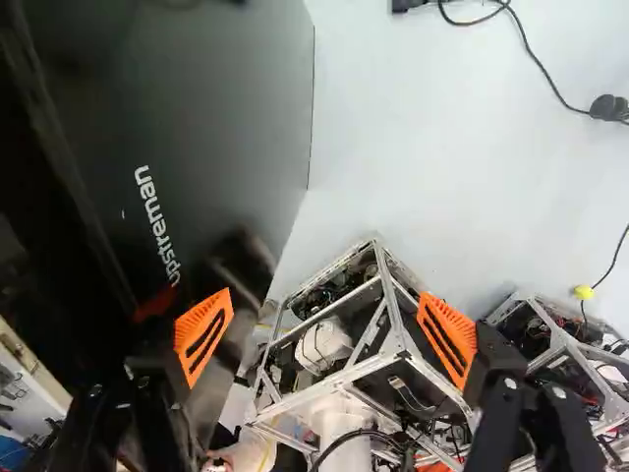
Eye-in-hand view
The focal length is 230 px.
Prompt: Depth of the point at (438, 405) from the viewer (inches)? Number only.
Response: 23.4

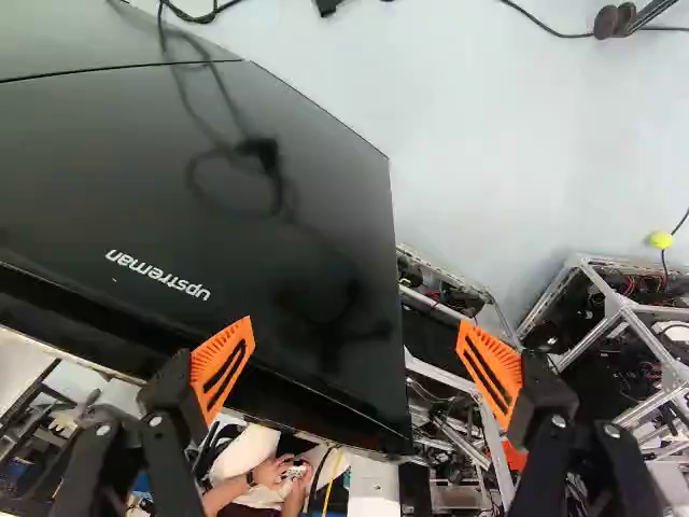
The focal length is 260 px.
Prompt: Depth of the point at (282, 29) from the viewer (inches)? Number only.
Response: 25.9

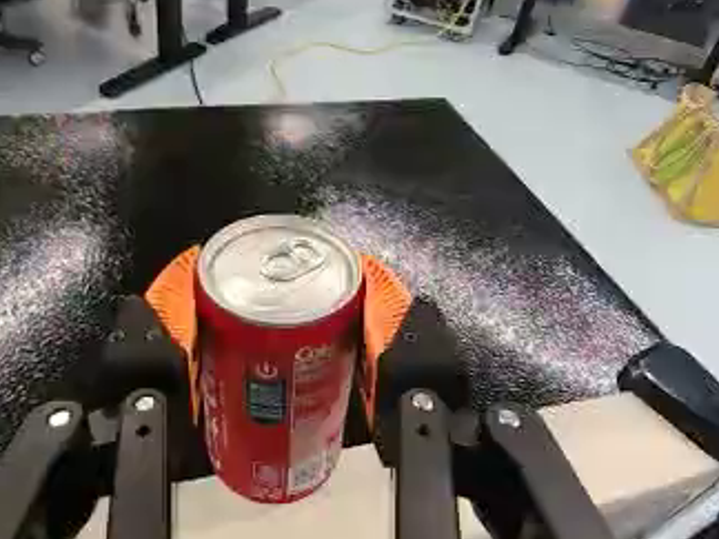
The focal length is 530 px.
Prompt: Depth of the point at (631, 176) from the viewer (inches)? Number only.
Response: 84.3

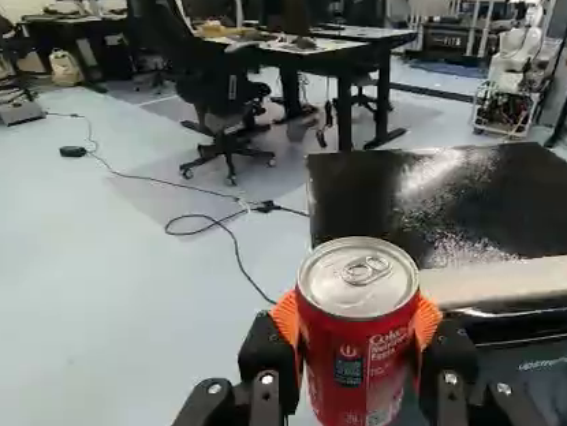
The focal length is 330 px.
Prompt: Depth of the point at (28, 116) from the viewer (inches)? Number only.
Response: 154.3

